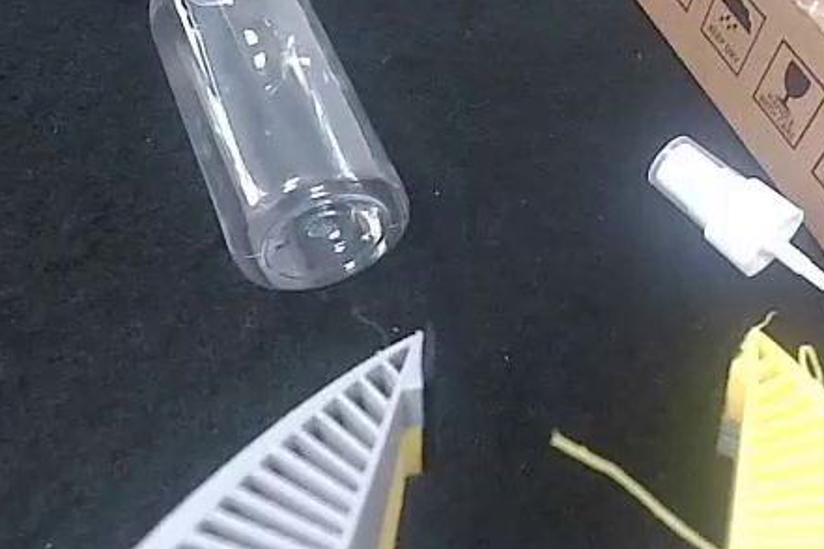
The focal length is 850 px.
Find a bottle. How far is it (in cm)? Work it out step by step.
Location: (307, 191)
Endpoints: (191, 140), (341, 65)
Size in the image = sqrt((341 - 191)**2 + (140 - 65)**2) = 168 px
Real size ~ 4.1 cm
Distance from the camera = focal length * real size / size in the image = 850 * 4.1 / 168 = 20.7 cm
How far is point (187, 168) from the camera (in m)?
0.233
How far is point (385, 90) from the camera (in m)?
0.263
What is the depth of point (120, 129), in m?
0.236
